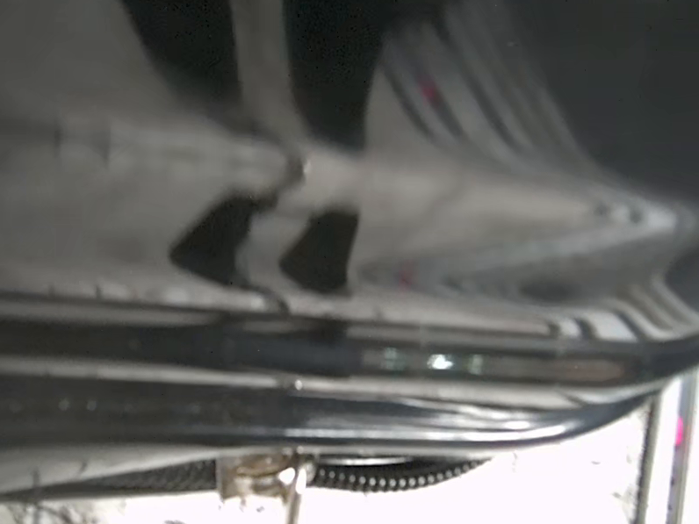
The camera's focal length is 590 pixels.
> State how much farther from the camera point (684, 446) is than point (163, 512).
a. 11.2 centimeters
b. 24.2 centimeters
a
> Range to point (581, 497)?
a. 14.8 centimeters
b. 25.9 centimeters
b
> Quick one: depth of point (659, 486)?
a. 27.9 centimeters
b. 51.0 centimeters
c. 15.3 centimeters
a
